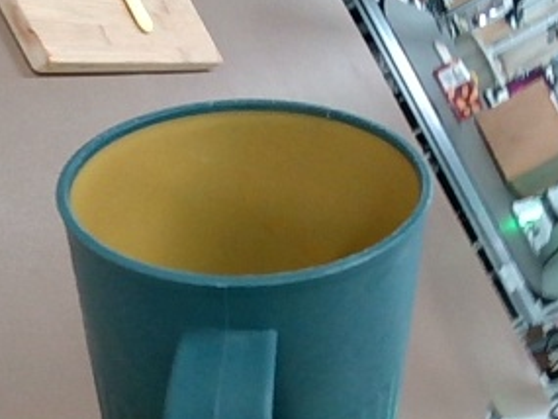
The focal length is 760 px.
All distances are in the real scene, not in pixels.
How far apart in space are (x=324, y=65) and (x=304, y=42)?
5.7 cm

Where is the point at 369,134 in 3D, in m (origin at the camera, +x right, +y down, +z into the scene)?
(0.022, -0.018, 0.182)

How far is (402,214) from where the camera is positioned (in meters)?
0.17

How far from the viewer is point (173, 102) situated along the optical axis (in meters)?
0.72

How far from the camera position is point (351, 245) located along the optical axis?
19.2cm

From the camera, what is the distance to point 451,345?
119.1 centimetres

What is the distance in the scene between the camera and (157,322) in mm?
137

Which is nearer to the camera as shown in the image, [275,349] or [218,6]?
[275,349]

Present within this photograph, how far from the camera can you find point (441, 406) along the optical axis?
100.7 cm

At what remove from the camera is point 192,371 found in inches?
4.94

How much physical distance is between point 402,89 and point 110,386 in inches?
85.55

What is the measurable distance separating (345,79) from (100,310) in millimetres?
1309

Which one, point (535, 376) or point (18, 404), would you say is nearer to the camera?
point (18, 404)

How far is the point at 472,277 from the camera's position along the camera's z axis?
161.7cm

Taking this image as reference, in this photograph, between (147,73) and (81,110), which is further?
(147,73)

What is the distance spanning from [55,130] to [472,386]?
0.88m

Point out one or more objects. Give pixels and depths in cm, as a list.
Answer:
- cup (247,284): 12.9 cm

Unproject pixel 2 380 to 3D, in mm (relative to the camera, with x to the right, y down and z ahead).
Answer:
(-141, 88, 387)
